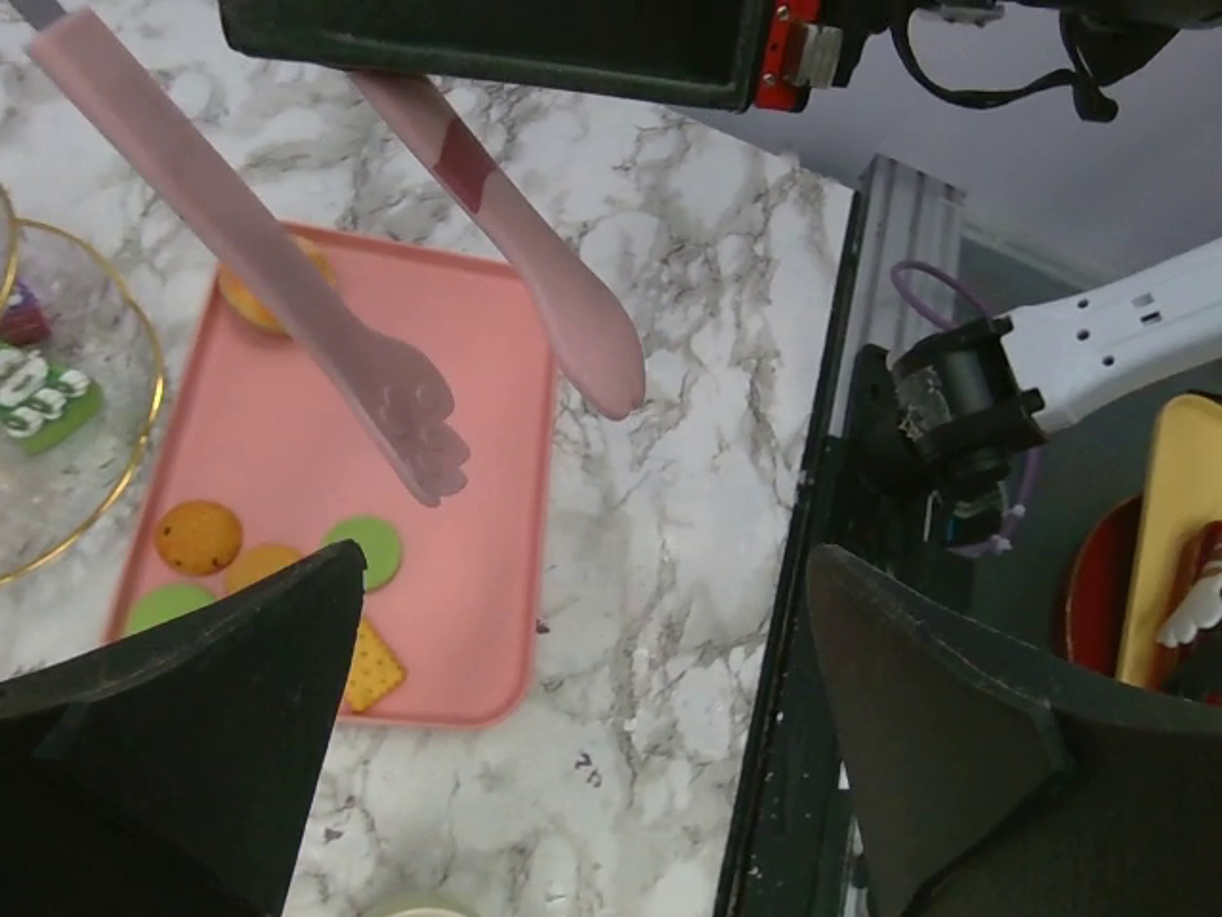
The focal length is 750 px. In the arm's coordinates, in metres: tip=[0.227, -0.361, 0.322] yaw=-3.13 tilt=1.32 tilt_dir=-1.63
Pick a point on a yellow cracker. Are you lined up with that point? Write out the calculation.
Yellow cracker: at (375, 677)
Going straight down, the gripper lands at: (471, 726)
Gap right in the picture ~ -0.053 m
Gap up in the picture ~ 0.024 m
Picture right, in the arm's axes = (cos(yaw), sin(yaw)) = (cos(-3.13), sin(-3.13)) = (-1.000, -0.012)
Picture up, in the arm's axes = (-sin(yaw), cos(yaw)) = (0.012, -1.000)
Move = gap right * picture right + gap up * picture up = -0.053 * (-1.000, -0.012) + 0.024 * (0.012, -1.000) = (0.053, -0.023) m
New position = tip + move = (0.227, -0.361) + (0.053, -0.023) = (0.280, -0.384) m
Length of the move = sqrt(0.053**2 + (-0.023)**2) = 0.058 m
Lined up (within 0.02 m)? 0.058 >= 0.02, so no
